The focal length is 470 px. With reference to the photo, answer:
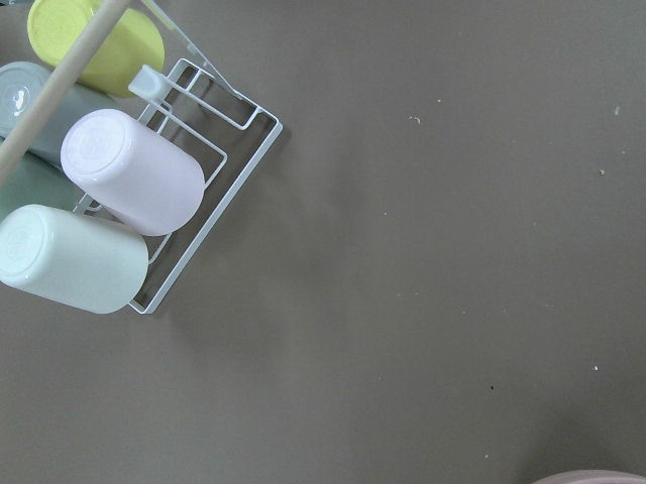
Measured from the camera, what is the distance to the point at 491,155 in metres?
0.410

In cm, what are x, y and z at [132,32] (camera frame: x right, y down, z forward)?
(-14.8, -16.4, 36.3)

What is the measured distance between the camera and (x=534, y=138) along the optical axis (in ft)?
1.326

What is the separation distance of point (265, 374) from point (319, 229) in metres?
0.140

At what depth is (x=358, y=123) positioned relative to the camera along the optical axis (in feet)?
1.440

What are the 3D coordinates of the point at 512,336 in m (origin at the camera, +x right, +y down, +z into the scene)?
(0.155, 0.075, 0.386)

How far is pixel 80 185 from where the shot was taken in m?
0.309

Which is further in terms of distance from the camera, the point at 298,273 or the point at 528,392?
the point at 298,273

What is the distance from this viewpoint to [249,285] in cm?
43.8

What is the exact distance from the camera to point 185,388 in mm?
438

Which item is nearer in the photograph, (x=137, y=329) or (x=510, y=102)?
(x=510, y=102)

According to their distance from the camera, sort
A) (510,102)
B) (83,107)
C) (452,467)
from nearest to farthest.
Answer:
(83,107) < (452,467) < (510,102)

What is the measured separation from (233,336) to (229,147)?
0.182 meters

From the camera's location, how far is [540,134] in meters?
0.404

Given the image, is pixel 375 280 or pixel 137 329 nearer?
pixel 375 280

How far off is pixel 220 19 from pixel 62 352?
376mm

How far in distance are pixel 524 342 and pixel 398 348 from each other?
10.2cm

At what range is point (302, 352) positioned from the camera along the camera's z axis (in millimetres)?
420

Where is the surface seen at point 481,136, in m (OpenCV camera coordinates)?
(0.140, -0.095, 0.414)

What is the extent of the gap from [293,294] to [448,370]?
14.9 centimetres

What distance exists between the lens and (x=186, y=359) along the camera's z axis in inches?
17.38

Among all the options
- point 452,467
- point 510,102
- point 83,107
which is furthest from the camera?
point 510,102

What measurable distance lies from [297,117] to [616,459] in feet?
1.288
